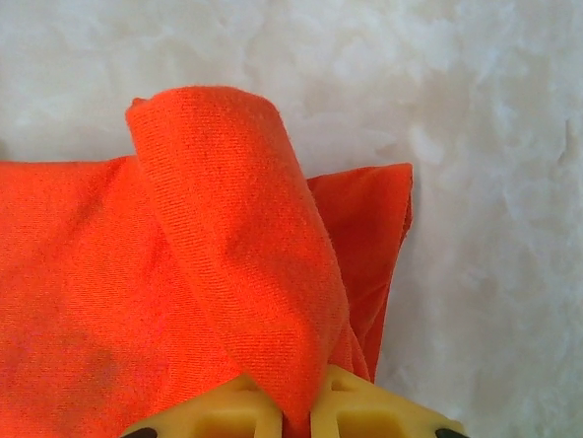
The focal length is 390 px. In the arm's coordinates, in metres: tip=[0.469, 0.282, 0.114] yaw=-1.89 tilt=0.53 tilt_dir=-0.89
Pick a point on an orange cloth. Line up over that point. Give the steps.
Orange cloth: pixel (156, 275)
Going straight down, the gripper lands at: (234, 311)
Offset right in the image ≈ -0.034 m
Offset up in the image ≈ 0.023 m
Image right, in the arm's axes = (cos(yaw), sin(yaw)) = (cos(-1.89), sin(-1.89)) = (-0.314, -0.949)
Image up, in the arm's axes = (-sin(yaw), cos(yaw)) = (0.949, -0.314)
Move = offset right * image right + offset up * image up = -0.034 * (-0.314, -0.949) + 0.023 * (0.949, -0.314) = (0.033, 0.025) m
Target = tip + move = (0.469, 0.282) + (0.033, 0.025) = (0.502, 0.307) m
Distance to move = sqrt(0.033^2 + 0.025^2) = 0.041 m
Lined up already (within 0.02 m)? 0.041 >= 0.02, so no
